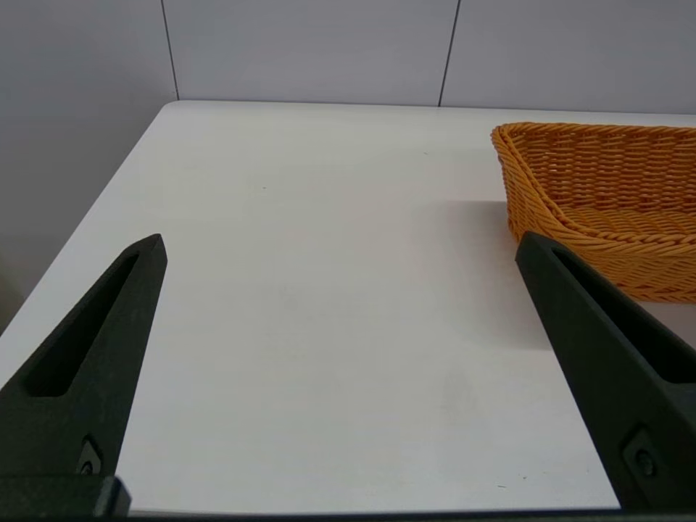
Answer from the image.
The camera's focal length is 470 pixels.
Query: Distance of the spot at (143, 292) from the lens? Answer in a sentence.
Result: The spot at (143, 292) is at a depth of 0.099 m.
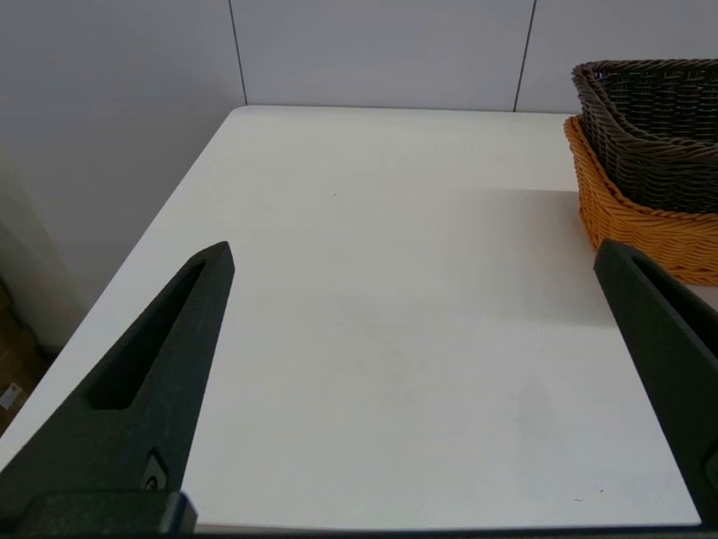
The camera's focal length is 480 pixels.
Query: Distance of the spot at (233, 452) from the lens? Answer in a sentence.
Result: The spot at (233, 452) is at a depth of 0.299 m.
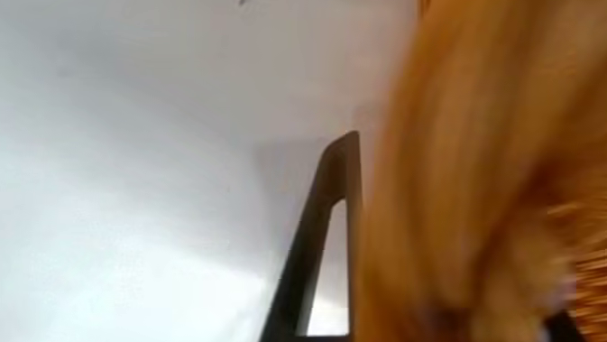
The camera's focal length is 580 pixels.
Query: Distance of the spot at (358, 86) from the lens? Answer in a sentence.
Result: The spot at (358, 86) is at a depth of 0.146 m.
